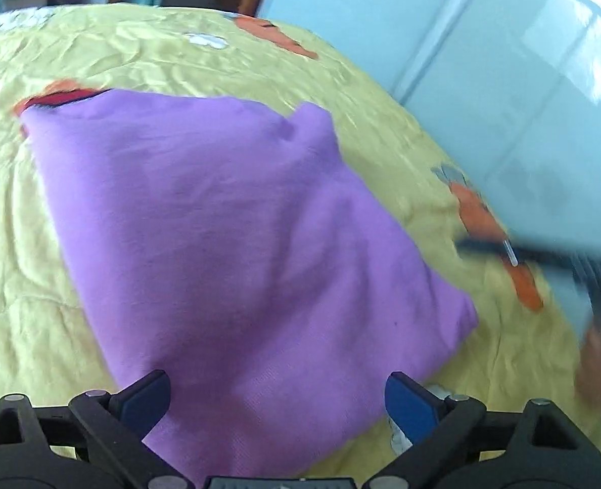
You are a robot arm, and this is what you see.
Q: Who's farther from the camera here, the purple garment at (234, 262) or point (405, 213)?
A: point (405, 213)
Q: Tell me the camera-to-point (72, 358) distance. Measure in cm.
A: 15.4
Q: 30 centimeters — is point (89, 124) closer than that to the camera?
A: yes
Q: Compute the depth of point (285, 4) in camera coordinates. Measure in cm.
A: 119.7
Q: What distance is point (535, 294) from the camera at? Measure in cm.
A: 37.3
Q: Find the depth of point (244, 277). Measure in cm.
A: 19.2
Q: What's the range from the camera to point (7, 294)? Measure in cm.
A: 15.8
